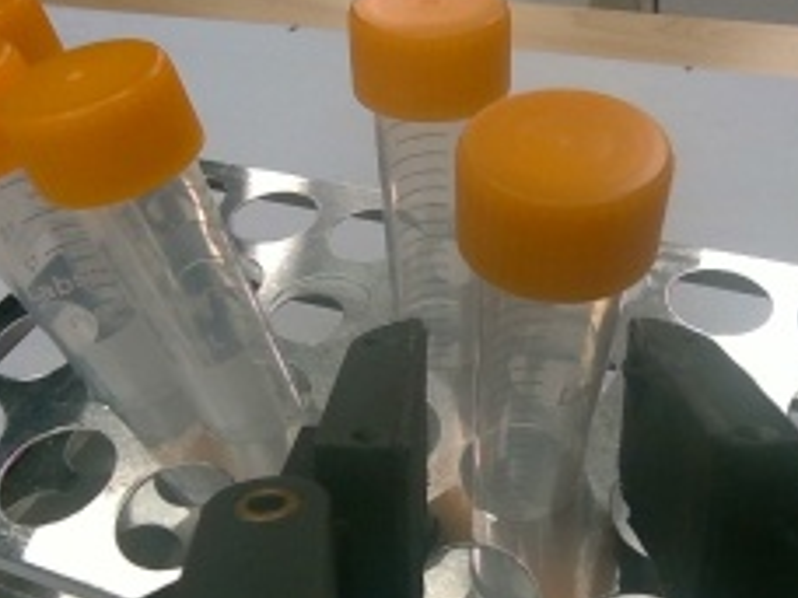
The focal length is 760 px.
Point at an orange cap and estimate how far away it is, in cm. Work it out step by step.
Position in the image: (428, 22)
Edges: (351, 50), (509, 50)
Size in the image = 509 - 351 = 158 px
True size ≈ 2.0 cm
Distance = focal length × true size / size in the image = 760 × 2.0 / 158 = 9.6 cm
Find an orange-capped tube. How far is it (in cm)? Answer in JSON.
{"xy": [561, 152], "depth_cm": 7.3}
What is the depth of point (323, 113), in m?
0.337
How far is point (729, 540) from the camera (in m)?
0.076
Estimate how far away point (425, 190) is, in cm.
10.8
